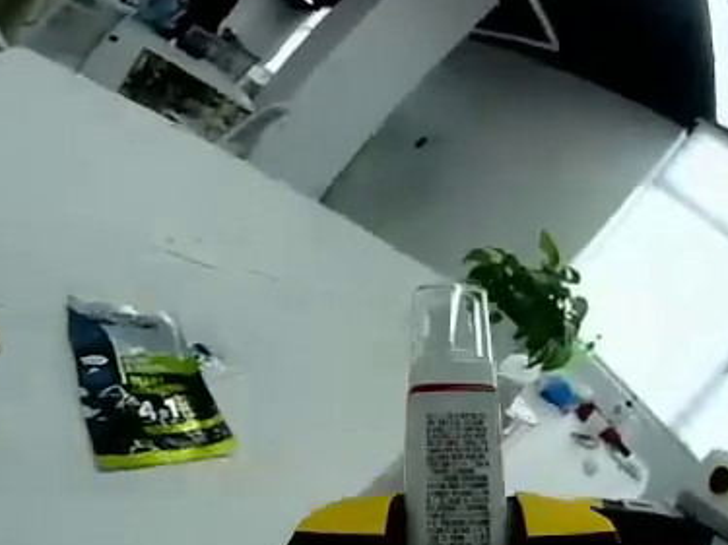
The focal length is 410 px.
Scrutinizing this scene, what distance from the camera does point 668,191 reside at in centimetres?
206.6

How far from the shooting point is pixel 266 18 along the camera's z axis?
5.07 meters

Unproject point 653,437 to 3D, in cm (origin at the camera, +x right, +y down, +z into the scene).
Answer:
(154.1, 88.9, 167.7)

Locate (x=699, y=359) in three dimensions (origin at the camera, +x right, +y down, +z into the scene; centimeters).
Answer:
(184.7, 46.1, 167.3)

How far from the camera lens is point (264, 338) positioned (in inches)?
18.07

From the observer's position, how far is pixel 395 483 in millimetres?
242

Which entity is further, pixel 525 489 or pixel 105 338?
pixel 525 489

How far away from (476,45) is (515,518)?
4.31 meters

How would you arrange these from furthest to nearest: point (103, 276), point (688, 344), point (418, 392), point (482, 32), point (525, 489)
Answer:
point (482, 32) > point (688, 344) > point (525, 489) > point (103, 276) > point (418, 392)

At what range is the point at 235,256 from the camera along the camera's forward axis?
1.895 feet

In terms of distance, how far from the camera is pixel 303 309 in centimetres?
59.2

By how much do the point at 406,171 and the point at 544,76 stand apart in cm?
146.3

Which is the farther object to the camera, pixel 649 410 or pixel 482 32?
pixel 482 32

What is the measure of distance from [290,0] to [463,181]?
432.3cm

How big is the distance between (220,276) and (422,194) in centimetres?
291.9

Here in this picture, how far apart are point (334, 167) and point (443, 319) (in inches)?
125.25

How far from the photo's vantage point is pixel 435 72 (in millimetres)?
3717

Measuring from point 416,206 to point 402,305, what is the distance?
7.979 feet

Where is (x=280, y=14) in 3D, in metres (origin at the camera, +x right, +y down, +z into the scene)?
(-1.408, -3.795, 5.123)

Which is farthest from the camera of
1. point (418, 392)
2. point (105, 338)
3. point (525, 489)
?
point (525, 489)

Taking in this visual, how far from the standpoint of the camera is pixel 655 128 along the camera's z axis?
2.22 meters

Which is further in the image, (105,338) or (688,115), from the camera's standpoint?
(688,115)

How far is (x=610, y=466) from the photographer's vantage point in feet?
3.10
